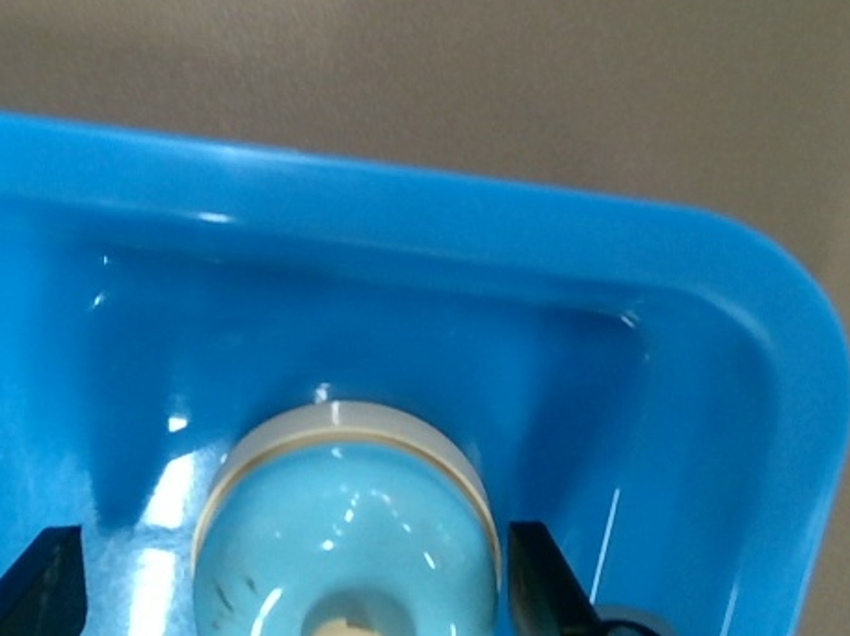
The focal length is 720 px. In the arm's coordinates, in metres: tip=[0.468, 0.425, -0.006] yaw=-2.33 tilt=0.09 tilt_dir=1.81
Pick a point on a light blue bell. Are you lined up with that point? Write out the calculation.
Light blue bell: pixel (348, 542)
Where the gripper would land: (295, 536)
Offset right in the image ≈ 0.014 m
Offset up in the image ≈ 0.023 m
Image right, in the arm's axes = (cos(yaw), sin(yaw)) = (cos(-2.33), sin(-2.33)) = (-0.688, -0.725)
Image up, in the arm's axes = (-sin(yaw), cos(yaw)) = (0.725, -0.688)
Move = offset right × image right + offset up × image up = 0.014 × (-0.688, -0.725) + 0.023 × (0.725, -0.688) = (0.007, -0.026) m
Target = tip + move = (0.468, 0.425) + (0.007, -0.026) = (0.475, 0.399) m
Length of the move = √(0.007² + (-0.026)²) = 0.027 m
Lined up (within 0.02 m)? 0.027 ≥ 0.02, so no
